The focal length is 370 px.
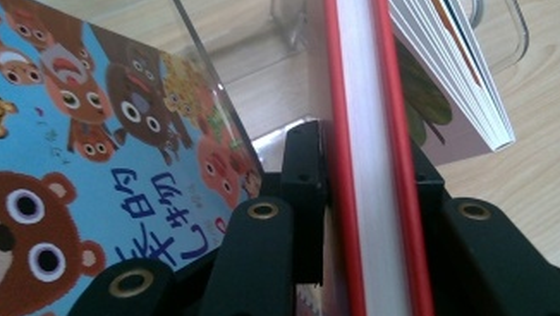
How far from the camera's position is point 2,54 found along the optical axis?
5.51 inches

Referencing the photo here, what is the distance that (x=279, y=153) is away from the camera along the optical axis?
0.32 m

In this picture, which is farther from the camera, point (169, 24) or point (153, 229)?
point (169, 24)

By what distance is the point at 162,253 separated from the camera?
166 millimetres

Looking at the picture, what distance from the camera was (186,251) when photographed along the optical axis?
0.18 meters

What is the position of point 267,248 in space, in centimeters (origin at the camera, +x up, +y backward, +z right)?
(-1.5, -6.4, -0.2)

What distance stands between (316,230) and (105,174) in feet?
0.36

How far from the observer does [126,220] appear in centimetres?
15.6

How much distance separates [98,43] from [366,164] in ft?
0.58

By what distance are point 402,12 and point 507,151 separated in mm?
210

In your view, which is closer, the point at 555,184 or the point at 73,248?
the point at 73,248

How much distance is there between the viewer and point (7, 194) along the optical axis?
118 millimetres

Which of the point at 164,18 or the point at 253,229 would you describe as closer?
the point at 253,229

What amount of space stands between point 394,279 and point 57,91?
0.491 ft

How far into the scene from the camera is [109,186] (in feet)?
0.51

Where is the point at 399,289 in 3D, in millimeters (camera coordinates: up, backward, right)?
(-24, -66, 21)

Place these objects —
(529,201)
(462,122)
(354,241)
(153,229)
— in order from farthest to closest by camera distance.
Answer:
(529,201) > (462,122) > (153,229) > (354,241)

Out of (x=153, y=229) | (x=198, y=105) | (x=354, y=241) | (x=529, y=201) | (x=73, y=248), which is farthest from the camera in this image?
(x=529, y=201)

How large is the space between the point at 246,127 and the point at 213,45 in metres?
0.08

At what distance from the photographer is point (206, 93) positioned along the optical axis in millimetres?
301

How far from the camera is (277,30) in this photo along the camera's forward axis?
0.33 metres

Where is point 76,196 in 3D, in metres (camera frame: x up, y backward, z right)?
(-0.014, -0.140, -0.073)

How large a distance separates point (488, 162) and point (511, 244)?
307mm
